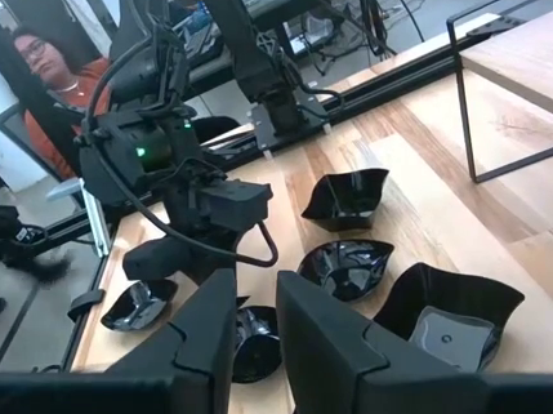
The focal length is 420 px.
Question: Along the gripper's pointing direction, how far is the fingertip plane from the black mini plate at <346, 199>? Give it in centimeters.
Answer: About 38.9 centimeters

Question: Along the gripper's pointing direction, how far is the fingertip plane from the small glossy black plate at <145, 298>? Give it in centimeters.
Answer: About 36.4 centimeters

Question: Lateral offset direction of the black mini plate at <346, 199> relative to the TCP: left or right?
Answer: Right

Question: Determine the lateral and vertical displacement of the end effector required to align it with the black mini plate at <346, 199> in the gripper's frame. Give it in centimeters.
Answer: Right by 14.8 centimeters, down by 10.2 centimeters

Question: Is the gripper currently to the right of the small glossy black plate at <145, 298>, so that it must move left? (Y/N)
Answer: Y

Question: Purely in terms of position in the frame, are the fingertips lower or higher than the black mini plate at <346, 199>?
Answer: Lower

